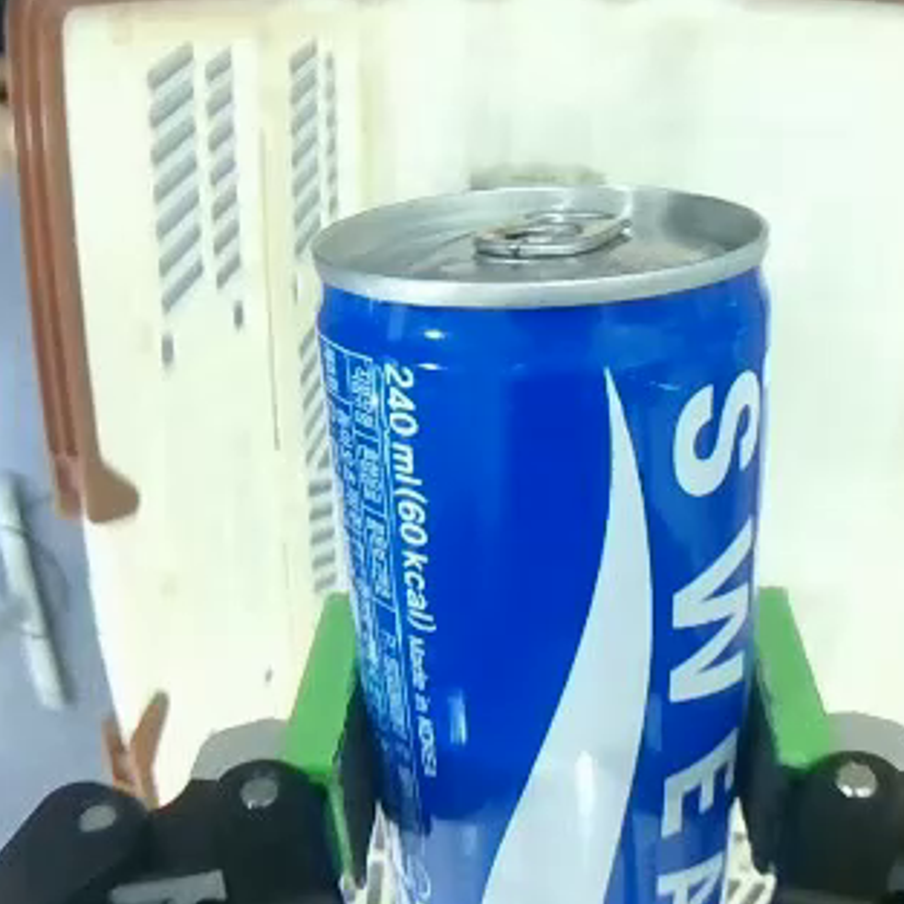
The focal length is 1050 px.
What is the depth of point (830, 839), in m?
0.089
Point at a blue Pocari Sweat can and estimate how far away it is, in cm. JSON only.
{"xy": [544, 350], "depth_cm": 9.3}
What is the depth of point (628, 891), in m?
0.112
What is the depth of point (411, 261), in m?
0.100
